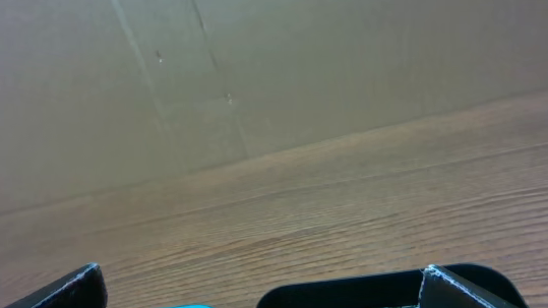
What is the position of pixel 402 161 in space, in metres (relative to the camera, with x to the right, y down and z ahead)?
(0.186, 0.011, 0.486)

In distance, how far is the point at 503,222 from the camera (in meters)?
0.331

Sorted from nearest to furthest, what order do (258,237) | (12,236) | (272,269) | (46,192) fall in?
(272,269)
(258,237)
(12,236)
(46,192)

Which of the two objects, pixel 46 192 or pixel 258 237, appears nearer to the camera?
pixel 258 237

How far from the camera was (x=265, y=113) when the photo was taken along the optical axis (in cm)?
62.6

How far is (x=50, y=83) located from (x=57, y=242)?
0.318 meters

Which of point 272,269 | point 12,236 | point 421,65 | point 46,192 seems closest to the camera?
point 272,269

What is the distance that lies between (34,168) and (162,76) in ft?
1.357

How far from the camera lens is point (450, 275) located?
0.083 m

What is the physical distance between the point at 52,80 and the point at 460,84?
0.767 meters

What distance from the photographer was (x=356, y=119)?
61.1 centimetres

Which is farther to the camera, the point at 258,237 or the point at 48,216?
the point at 48,216

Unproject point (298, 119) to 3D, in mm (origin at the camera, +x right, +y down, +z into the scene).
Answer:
(45, -65, 623)

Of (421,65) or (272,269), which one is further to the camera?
(421,65)

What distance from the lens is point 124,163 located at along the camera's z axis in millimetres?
707

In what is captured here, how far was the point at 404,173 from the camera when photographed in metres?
0.457

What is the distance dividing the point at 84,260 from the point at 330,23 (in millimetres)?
544

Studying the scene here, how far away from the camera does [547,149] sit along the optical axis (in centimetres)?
41.3

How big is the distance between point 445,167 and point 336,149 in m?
0.186

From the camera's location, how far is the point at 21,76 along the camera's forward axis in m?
0.651

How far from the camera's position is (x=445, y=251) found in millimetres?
318

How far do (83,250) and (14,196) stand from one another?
0.433m

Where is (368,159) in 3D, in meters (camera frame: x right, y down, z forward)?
(0.147, 0.008, 0.521)
